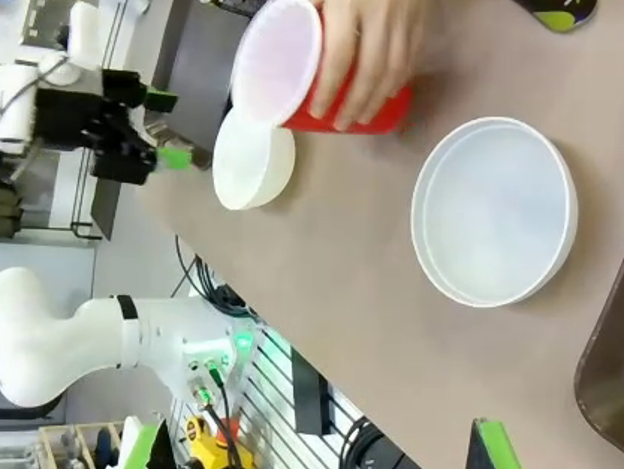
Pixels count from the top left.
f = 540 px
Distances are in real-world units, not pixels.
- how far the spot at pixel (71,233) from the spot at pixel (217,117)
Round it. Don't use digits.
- Three hundred seventy centimetres.
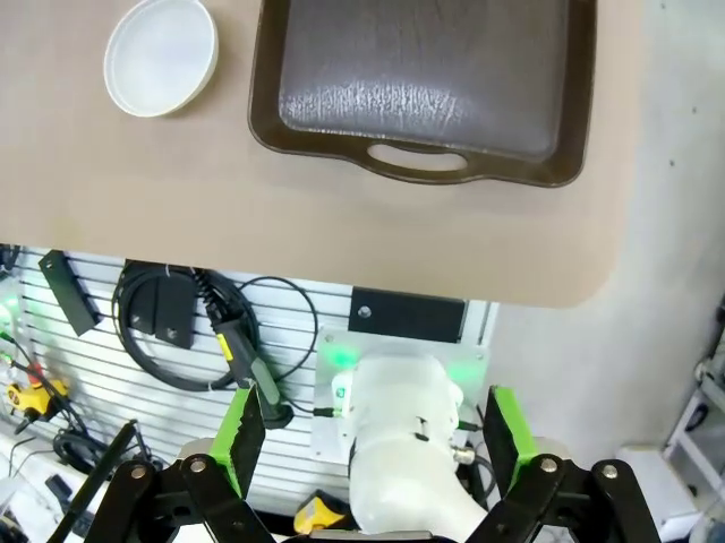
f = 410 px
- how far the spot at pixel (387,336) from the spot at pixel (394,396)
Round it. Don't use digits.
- Eleven centimetres.
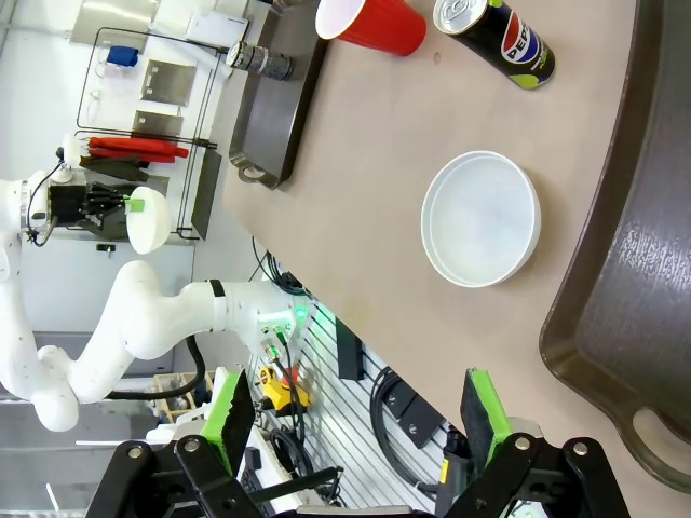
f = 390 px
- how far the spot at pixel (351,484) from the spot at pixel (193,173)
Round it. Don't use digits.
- Three hundred seventy-three centimetres.
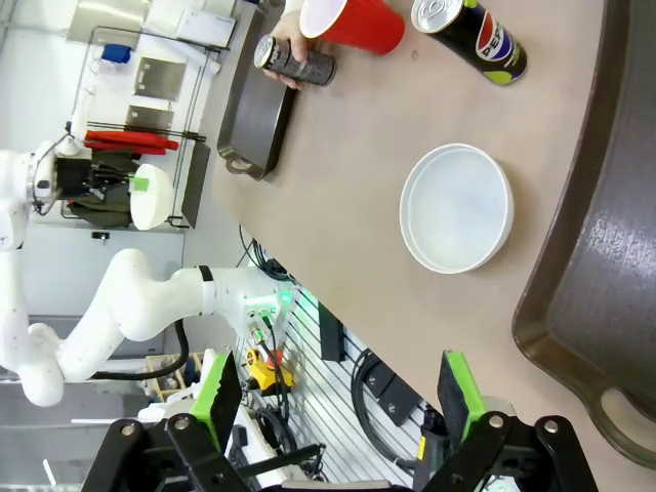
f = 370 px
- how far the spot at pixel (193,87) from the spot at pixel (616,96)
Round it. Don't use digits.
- Four hundred four centimetres.
